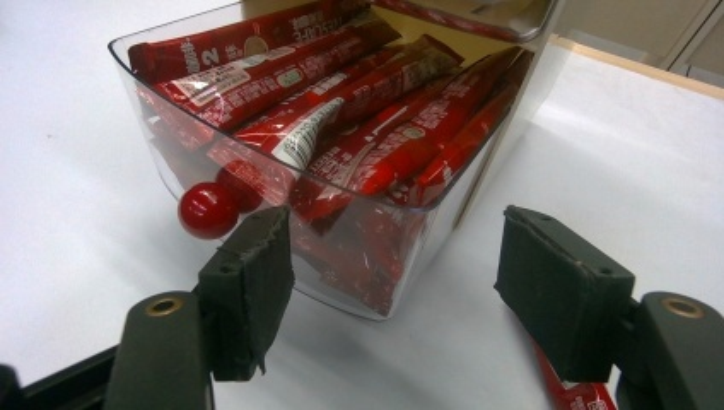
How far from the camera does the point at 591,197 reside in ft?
0.721

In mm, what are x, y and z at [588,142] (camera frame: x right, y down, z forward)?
(159, -44, 259)

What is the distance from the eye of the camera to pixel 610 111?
292 mm

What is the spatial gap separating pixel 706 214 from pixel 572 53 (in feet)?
0.679

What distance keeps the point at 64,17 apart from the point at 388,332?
35.3 centimetres

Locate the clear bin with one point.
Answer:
(359, 282)

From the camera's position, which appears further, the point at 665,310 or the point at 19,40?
the point at 19,40

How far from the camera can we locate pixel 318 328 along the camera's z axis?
0.148 meters

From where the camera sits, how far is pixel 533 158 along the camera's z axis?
240 millimetres

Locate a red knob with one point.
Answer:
[207, 209]

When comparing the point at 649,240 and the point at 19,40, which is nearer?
the point at 649,240

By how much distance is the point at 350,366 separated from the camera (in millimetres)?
140

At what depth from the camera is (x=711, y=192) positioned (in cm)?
23.7

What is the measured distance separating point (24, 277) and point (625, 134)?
363 millimetres

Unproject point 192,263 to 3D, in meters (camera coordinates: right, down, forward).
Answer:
(-0.074, 0.026, 0.162)

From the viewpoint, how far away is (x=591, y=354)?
0.229 ft

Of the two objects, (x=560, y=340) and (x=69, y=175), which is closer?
(x=560, y=340)

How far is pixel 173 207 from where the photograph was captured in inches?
7.12
